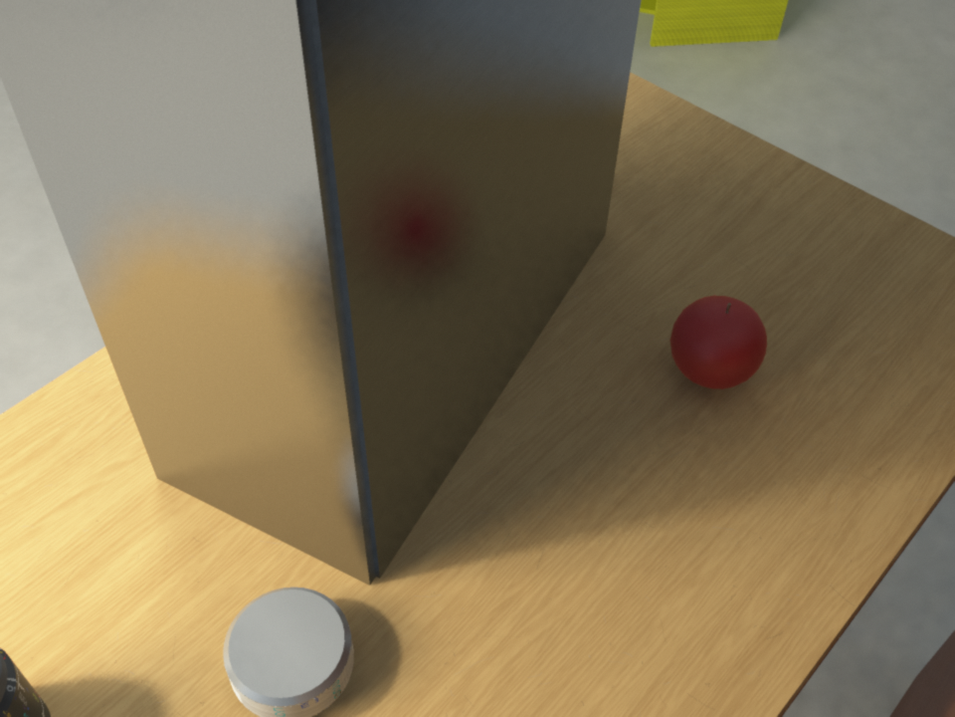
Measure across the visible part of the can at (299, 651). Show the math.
True size ≈ 8.6 cm
Edges: (223, 651), (353, 651)
Size in pixels = 353 − 223 = 130 px
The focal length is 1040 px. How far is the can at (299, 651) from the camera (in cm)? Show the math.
Distance = focal length × true size / size in pixels = 1040 × 8.6 / 130 = 68.8 cm
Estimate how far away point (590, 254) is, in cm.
98.0
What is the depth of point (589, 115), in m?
0.81
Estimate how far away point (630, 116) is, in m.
1.13
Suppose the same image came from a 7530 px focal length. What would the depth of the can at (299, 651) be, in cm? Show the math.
Distance = focal length × true size / size in pixels = 7530 × 8.6 / 130 = 498.1 cm
